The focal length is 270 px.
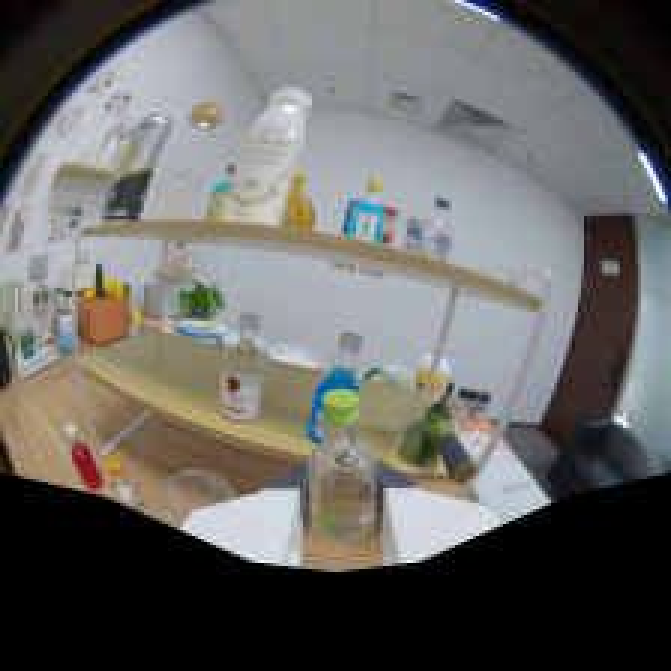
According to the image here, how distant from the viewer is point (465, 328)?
2.00 meters

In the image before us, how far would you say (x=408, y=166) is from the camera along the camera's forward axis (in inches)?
68.06

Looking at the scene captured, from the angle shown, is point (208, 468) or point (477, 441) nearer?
point (208, 468)

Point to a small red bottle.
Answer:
(82, 456)

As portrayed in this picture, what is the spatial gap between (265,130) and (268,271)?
6.297 feet

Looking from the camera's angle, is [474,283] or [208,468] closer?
[474,283]

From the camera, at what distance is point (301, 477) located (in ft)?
0.37

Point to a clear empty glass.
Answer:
[196, 492]

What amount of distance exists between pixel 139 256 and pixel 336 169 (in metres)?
1.57

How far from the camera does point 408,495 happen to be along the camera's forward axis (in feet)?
0.30

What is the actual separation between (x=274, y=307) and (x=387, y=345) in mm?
962

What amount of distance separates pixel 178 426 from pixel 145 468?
0.414ft

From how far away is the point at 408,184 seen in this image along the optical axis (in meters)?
1.77

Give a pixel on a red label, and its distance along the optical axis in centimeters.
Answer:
(241, 381), 20.5 centimeters

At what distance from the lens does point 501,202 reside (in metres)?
1.73

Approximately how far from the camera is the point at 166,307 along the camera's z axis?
53.61 inches

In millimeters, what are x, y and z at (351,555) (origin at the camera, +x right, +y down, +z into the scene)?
(20, 266, 233)

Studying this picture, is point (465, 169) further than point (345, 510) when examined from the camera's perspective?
Yes

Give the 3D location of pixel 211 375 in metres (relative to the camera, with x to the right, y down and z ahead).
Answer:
(-0.152, 0.047, 0.293)

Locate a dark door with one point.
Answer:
(603, 322)

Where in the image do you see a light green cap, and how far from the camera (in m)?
(339, 408), 0.102 m

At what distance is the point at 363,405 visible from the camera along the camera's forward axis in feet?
1.01

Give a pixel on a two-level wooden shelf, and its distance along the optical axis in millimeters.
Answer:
(301,241), 160 millimeters
